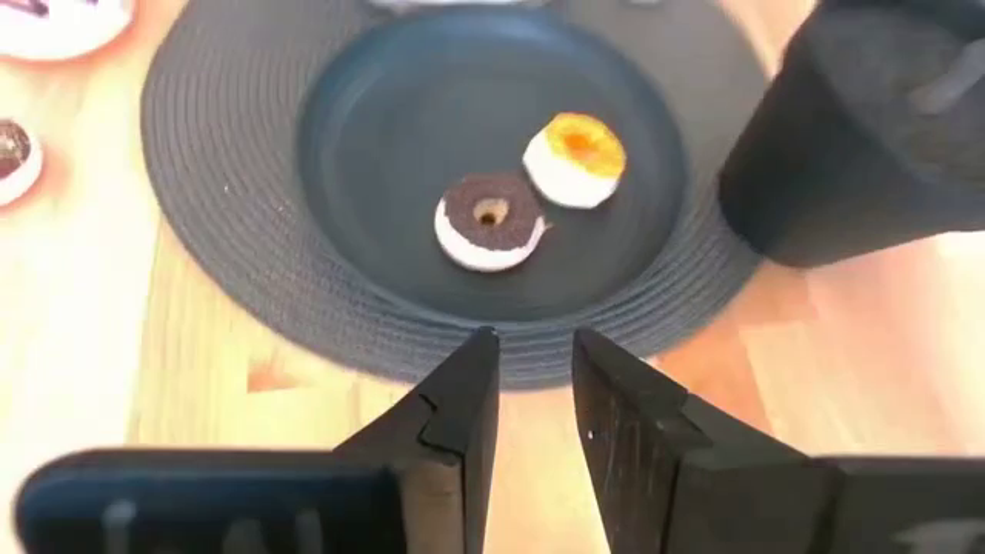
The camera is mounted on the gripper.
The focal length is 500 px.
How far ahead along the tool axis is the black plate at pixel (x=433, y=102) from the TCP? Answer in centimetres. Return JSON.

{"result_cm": 19.9}

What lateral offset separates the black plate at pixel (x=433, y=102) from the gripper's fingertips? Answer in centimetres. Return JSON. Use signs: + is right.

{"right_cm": -4.4}

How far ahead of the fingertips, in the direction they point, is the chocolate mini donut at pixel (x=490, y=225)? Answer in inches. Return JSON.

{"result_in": 5.5}

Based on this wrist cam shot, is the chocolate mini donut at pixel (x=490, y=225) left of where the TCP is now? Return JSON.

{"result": true}

